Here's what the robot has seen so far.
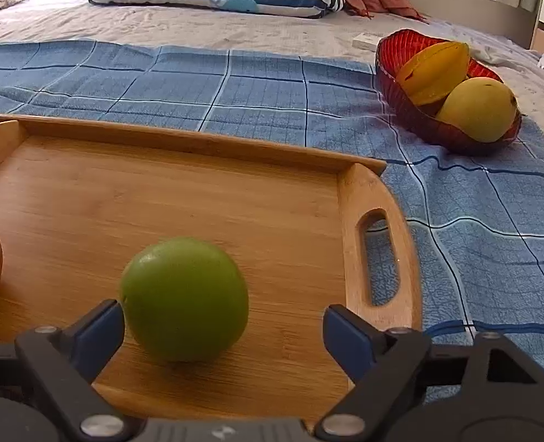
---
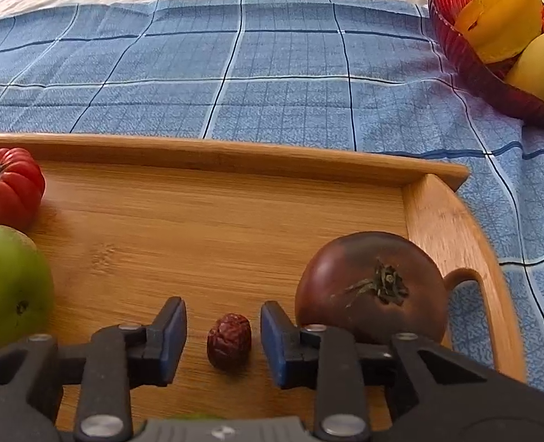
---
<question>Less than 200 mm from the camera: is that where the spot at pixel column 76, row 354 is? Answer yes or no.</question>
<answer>Yes</answer>
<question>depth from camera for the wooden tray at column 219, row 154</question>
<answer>244 mm</answer>
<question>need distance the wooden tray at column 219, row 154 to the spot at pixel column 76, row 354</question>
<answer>178 mm</answer>
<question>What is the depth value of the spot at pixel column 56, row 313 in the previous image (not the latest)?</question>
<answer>205 mm</answer>
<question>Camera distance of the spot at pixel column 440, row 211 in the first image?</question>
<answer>334 mm</answer>
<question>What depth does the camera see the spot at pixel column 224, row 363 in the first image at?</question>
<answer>200 mm</answer>
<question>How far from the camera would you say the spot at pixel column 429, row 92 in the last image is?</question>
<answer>334 mm</answer>
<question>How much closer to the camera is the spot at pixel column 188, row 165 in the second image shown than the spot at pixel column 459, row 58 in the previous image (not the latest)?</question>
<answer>209 mm</answer>
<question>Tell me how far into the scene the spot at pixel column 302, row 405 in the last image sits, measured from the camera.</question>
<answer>162 mm</answer>
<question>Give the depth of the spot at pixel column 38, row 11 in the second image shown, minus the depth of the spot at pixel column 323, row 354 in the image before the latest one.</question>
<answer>233 mm</answer>
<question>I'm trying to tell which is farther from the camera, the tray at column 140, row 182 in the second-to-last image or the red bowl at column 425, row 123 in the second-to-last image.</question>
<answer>The red bowl</answer>
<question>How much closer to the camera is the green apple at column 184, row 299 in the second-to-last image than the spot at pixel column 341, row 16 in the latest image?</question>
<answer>263 mm</answer>
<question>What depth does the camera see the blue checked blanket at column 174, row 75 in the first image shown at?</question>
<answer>507 mm</answer>
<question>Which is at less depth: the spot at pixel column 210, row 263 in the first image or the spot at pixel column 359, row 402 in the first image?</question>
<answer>The spot at pixel column 359, row 402 in the first image</answer>
